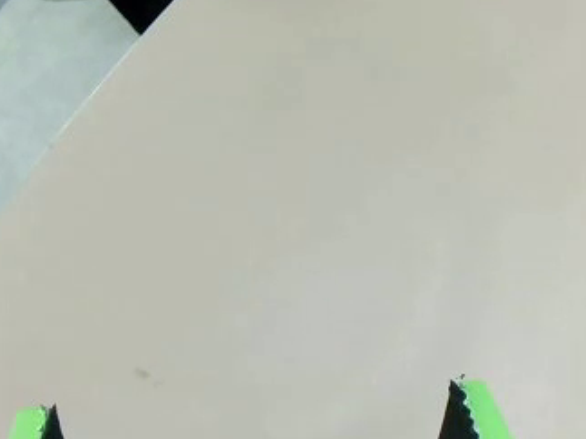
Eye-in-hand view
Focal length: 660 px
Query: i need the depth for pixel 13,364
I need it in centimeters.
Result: Maybe 41.6 centimeters.
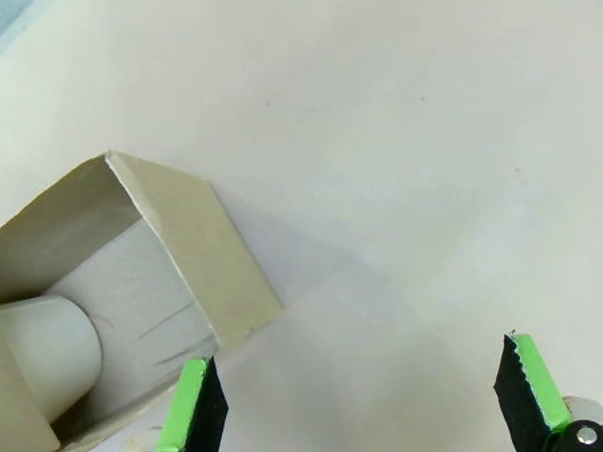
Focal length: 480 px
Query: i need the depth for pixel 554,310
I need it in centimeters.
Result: Maybe 21.4 centimeters.
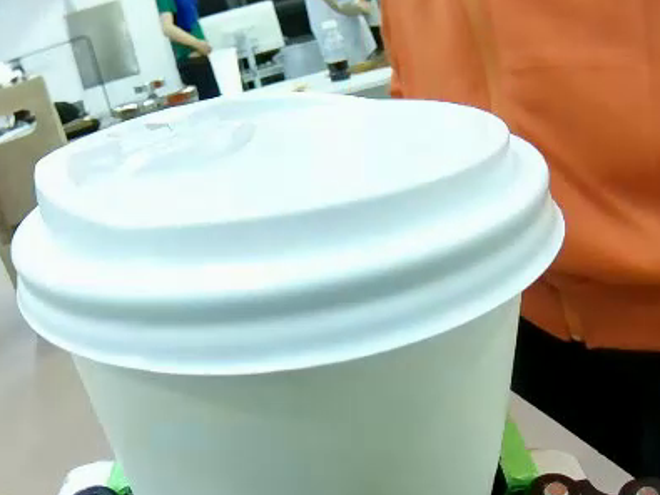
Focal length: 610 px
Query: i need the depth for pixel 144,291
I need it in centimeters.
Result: Maybe 6.8 centimeters.
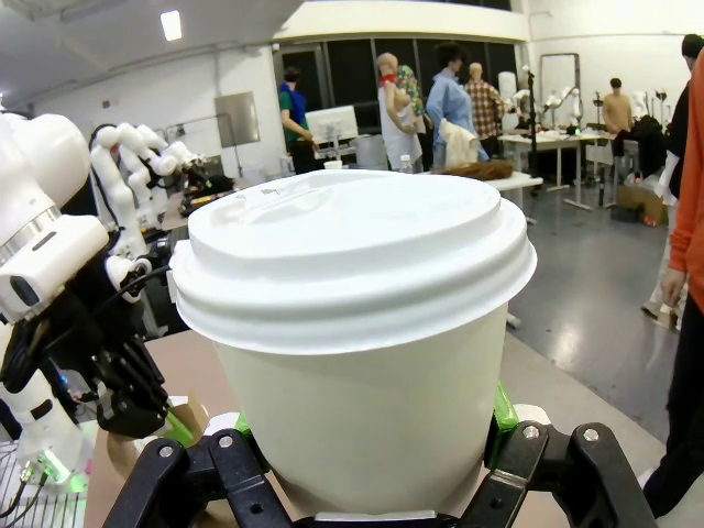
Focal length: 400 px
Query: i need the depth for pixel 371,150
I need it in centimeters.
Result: Maybe 477.8 centimeters.
